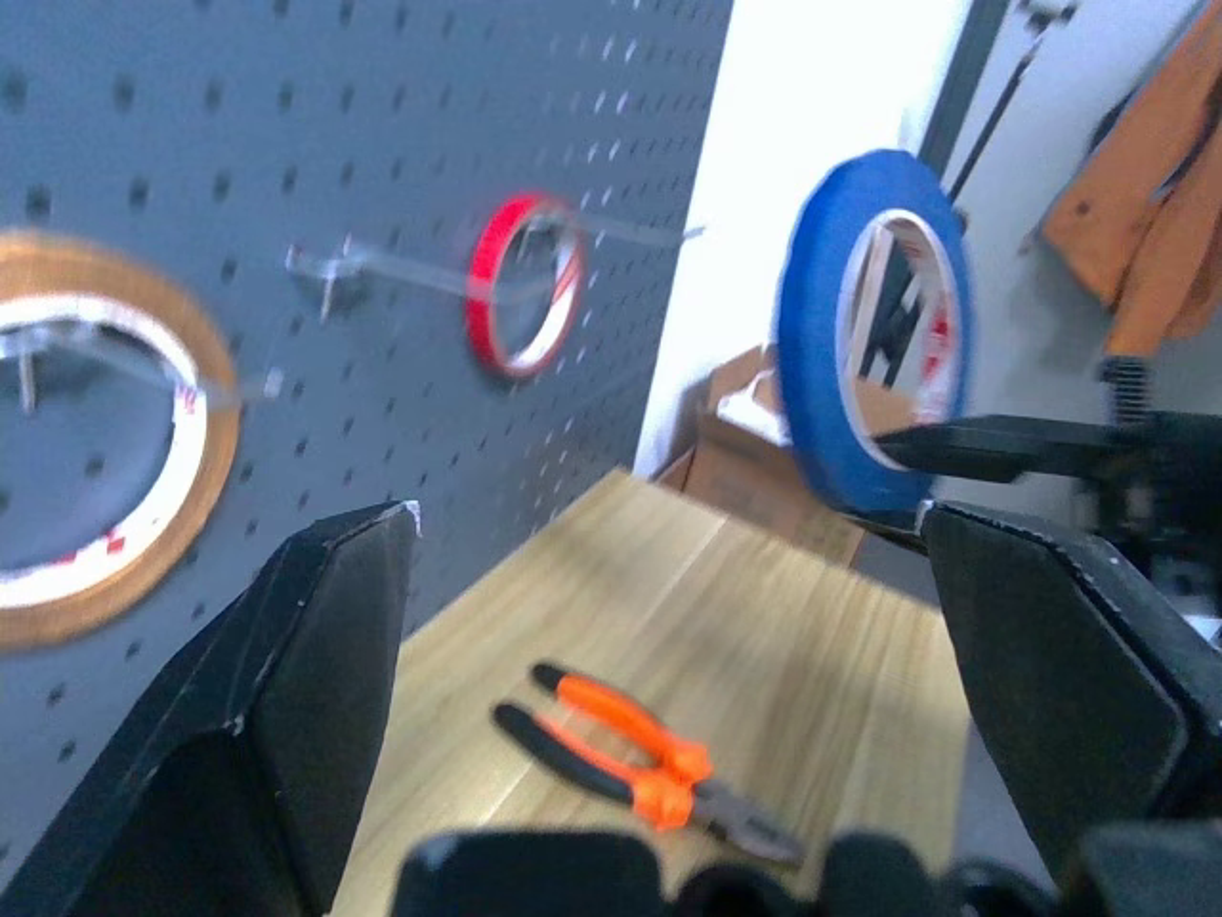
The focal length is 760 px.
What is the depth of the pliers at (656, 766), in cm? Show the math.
Physical span ≈ 3.9 cm
Edges: (634, 809), (673, 736)
Span in pixels = √((673 - 634)² + (809 - 736)²) = 83 px
Distance = focal length · physical span / span in pixels = 760 · 3.9 / 83 = 35.7 cm
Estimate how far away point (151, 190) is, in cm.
18.9
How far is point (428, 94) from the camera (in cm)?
25.8
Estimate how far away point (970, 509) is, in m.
0.099
